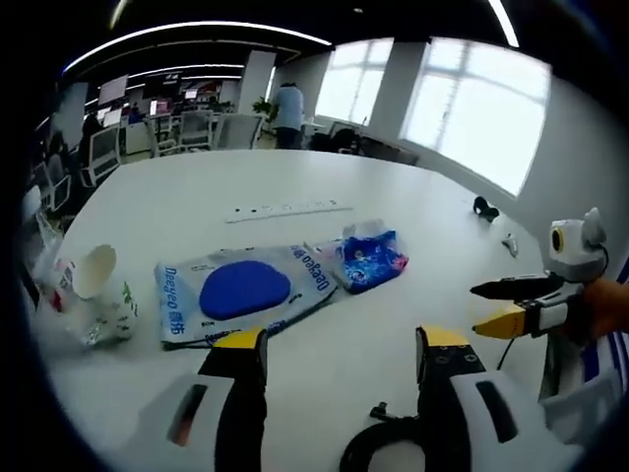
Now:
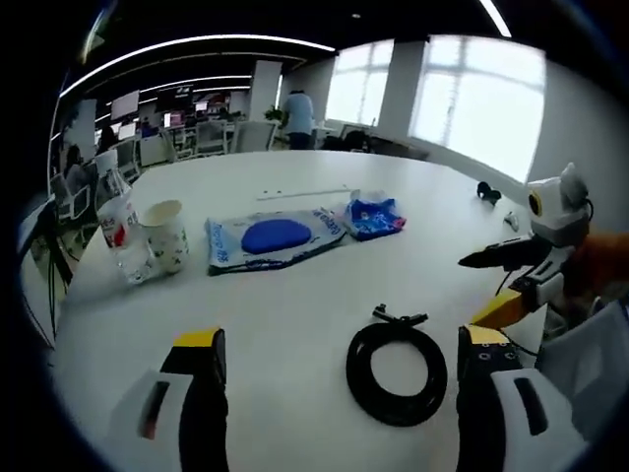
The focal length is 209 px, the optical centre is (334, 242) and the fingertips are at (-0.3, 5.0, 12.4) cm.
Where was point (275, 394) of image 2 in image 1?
out of view
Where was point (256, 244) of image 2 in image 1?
[219, 306]
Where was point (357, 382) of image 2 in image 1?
out of view
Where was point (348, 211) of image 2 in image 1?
[340, 252]
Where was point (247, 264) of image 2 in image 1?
[207, 339]
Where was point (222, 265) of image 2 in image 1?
[177, 340]
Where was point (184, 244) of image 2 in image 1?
[129, 307]
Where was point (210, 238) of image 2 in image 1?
[161, 295]
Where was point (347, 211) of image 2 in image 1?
[339, 252]
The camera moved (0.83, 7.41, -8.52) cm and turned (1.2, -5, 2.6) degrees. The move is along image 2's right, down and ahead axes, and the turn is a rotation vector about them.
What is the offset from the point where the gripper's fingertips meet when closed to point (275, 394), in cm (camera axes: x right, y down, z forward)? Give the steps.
In image 1: out of view, so can't triangulate
Depth ≈ 13.5 cm
Right of the camera ≈ -5.0 cm
Down from the camera ≈ 12.7 cm
Offset = (right, down, depth) − fingertips = (-5.0, 12.7, 13.5) − (-0.3, 5.0, 12.4) = (-4.7, 7.7, 1.1) cm
If I closed now, would that point be between the fingertips? no
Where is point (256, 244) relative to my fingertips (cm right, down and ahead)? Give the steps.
In image 1: (219, 306)
Lens distortion: too large to triangulate
Depth ≈ 28.3 cm
Right of the camera ≈ -11.1 cm
Down from the camera ≈ 0.3 cm
Offset = (right, down, depth) − fingertips = (-11.1, 0.3, 28.3) − (-0.3, 5.0, 12.4) = (-10.8, -4.7, 15.9) cm
If I closed now, would that point be between the fingertips? no
